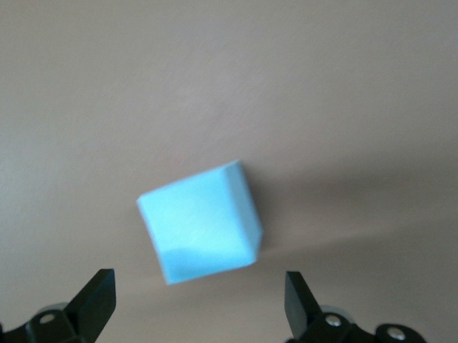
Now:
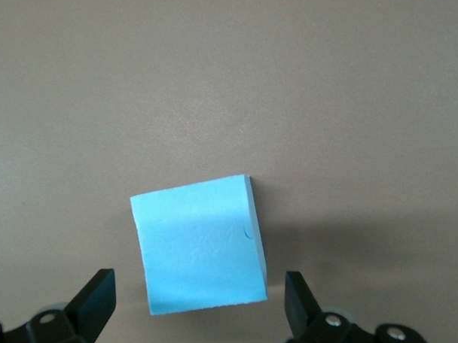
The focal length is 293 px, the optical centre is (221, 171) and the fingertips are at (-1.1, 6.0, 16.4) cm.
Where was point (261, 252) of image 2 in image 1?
[253, 224]
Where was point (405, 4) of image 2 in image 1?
out of view
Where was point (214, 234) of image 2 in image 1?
[208, 217]
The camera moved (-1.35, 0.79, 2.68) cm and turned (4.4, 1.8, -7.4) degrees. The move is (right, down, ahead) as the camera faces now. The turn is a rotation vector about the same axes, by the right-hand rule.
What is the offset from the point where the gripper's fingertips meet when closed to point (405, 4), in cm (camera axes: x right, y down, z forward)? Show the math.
Match in image 1: out of view, so can't triangulate
Depth ≈ 18.9 cm
Right of the camera ≈ 12.0 cm
Down from the camera ≈ -10.9 cm
Offset = (right, down, depth) - fingertips = (12.0, -10.9, 18.9) - (-1.1, 6.0, 16.4) = (13.1, -16.9, 2.5) cm
Is that point where the fingertips would close? no
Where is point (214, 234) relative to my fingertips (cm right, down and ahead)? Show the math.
Match in image 1: (208, 217)
Lens distortion: small
With the camera's turn undone = (208, 217) rotated by (-4.4, -1.8, 7.4) degrees = (191, 238)
Parallax in x = 191 - 214 = -23 px
Pixels from centre = 191 - 221 = -30 px
Depth = (focal length · move right - pixels from centre · move ahead) / parallax = (293 · (-1.35) - (-30) · 2.68) / (-23) = (-395.55 - (-80.4)) / (-23) = -315.15 / (-23) = 13.7 cm
Right of the camera = (x - centre x) · depth / focal length = (214 - 221) · 13.7 / 293 = -0.3 cm
Down from the camera = (y - centre y) · depth / focal length = (234 - 171) · 13.7 / 293 = 2.9 cm
Offset = (right, down, depth) - fingertips = (-0.3, 2.9, 13.7) - (-1.1, 6.0, 16.4) = (0.8, -3.1, -2.7) cm
Is that point where the fingertips would close? no
